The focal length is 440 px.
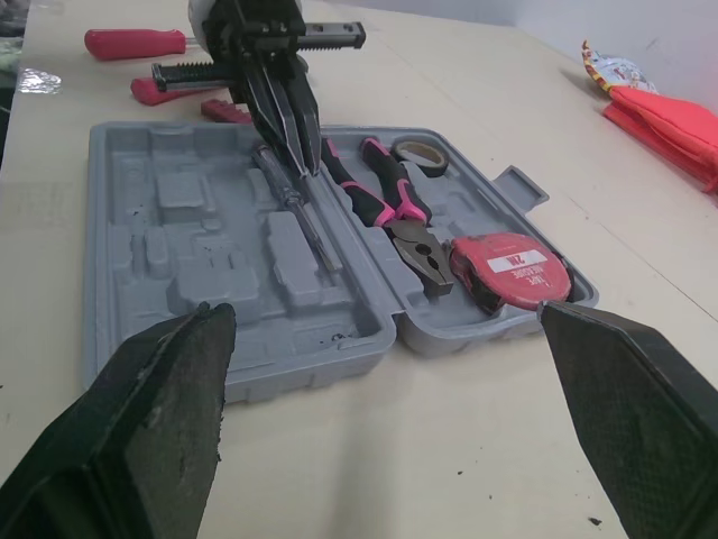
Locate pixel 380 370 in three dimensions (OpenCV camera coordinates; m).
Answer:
(0.010, 0.044, 0.197)

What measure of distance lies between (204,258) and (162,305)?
0.032 metres

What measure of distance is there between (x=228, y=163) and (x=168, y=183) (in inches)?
2.11

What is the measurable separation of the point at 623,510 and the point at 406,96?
0.442 m

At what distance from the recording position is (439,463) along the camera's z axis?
173 mm

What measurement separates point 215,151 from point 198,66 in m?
0.051

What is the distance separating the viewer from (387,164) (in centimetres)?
30.4

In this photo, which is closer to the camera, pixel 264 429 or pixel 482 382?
pixel 264 429

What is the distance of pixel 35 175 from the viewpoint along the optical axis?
0.244 meters

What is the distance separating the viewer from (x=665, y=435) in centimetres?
6.1

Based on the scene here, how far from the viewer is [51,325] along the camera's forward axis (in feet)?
0.585

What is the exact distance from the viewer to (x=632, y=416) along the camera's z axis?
68 millimetres

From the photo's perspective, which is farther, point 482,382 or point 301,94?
point 301,94

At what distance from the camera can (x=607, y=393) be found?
0.074m

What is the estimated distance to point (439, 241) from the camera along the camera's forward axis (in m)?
0.263

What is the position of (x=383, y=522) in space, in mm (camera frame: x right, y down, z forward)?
(8, 88, 153)

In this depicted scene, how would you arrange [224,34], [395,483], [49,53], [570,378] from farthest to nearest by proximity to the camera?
[49,53] > [224,34] > [395,483] > [570,378]

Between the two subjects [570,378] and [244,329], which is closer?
[570,378]

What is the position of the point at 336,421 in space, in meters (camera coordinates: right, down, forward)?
(-0.009, 0.060, 0.176)

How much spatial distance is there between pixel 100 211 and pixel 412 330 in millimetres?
156

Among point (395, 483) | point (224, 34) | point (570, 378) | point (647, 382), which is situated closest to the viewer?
point (647, 382)

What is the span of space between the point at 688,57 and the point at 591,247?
490 millimetres

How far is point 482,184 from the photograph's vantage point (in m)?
0.316
